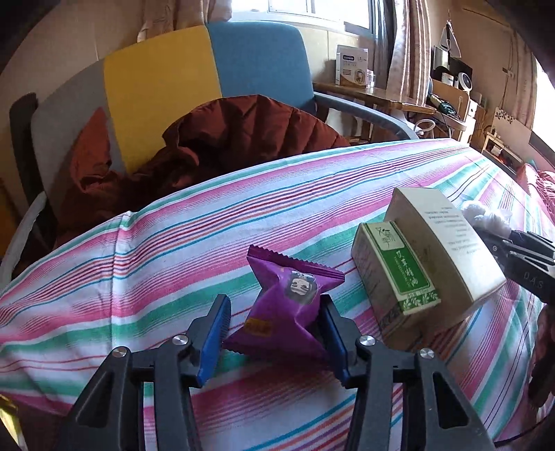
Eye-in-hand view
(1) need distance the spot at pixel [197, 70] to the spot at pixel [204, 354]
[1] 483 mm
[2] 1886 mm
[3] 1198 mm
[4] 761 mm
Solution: 4
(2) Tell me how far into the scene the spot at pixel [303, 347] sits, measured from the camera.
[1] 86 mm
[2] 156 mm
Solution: 1
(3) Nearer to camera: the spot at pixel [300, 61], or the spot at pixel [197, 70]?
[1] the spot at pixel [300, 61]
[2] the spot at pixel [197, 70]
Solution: 2
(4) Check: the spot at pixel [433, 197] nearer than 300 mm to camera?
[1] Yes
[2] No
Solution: 1
